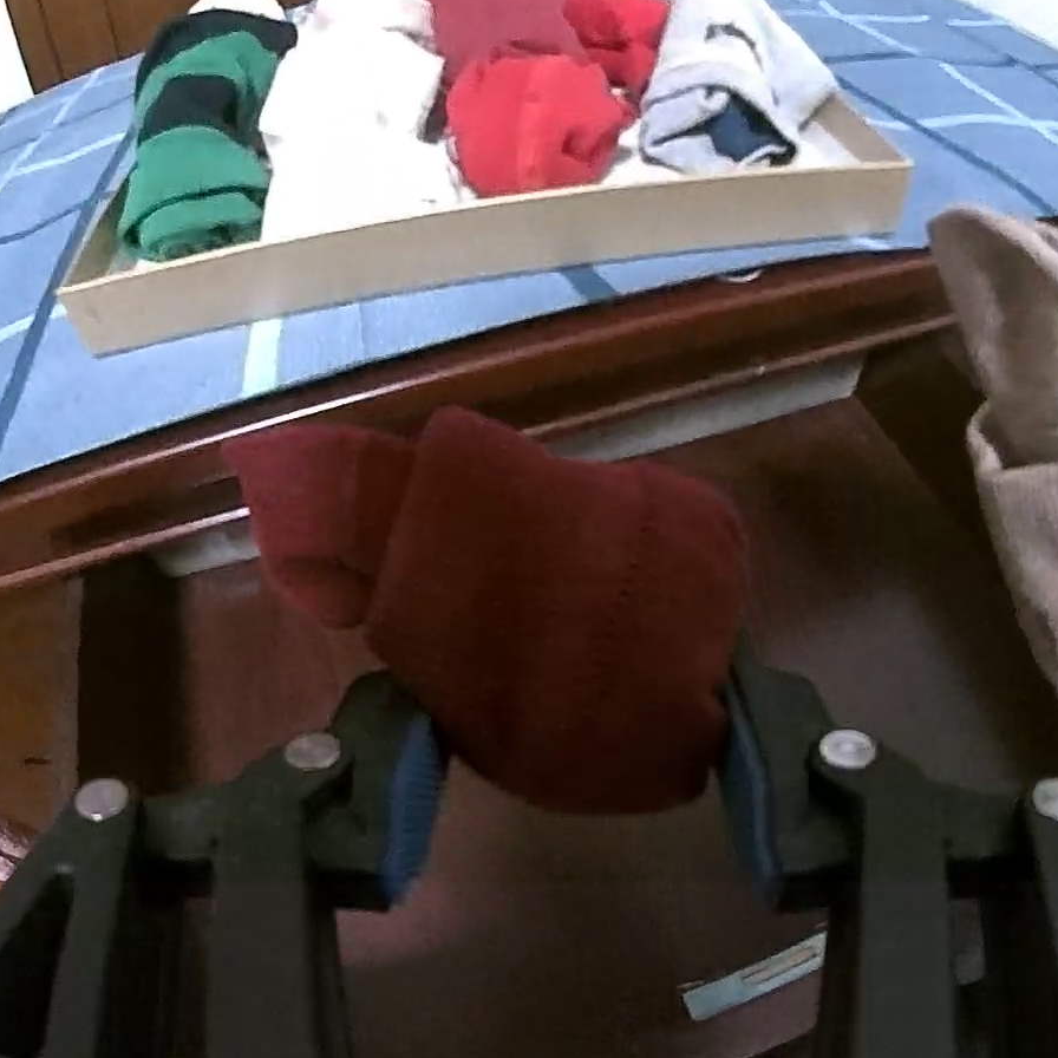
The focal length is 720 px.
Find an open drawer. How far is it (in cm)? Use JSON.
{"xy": [850, 572], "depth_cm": 33.0}
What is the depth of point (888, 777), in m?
0.07
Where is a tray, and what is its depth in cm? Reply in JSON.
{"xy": [484, 247], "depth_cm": 22.5}
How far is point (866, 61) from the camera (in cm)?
39.6
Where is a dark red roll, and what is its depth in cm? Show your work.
Pixel: (543, 595)
Opposite edges: (438, 724), (518, 431)
Span in the image = √((518 − 438)² + (724 − 431)²) = 304 px
Actual span ≈ 4.2 cm
Distance = focal length × actual span / span in the image = 720 × 4.2 / 304 = 9.9 cm
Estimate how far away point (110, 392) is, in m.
0.20
